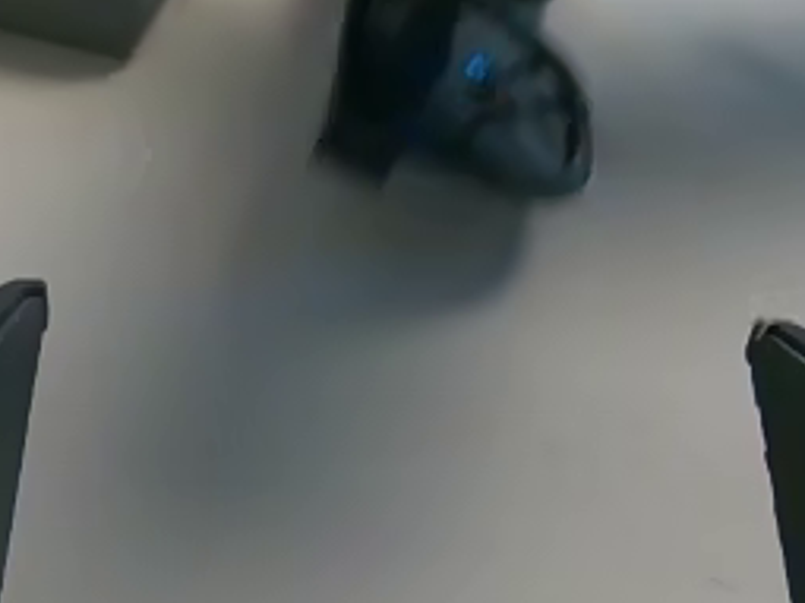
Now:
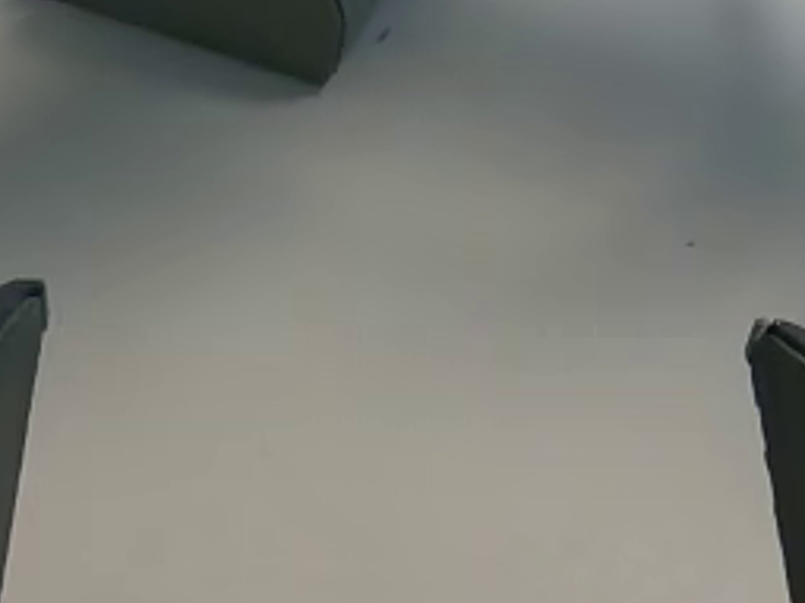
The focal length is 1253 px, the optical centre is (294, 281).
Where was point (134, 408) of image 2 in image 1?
out of view
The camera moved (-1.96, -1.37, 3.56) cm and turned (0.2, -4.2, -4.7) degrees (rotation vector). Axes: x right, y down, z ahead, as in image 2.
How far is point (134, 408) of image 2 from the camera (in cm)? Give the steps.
In image 1: out of view, so can't triangulate
Depth ≈ 20.2 cm
